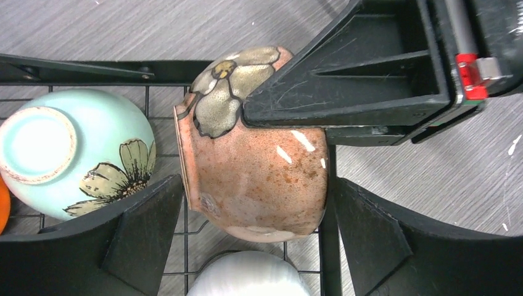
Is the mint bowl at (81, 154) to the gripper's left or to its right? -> left
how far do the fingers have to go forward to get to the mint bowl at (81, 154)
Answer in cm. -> 3.4
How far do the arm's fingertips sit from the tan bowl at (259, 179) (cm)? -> 2.7
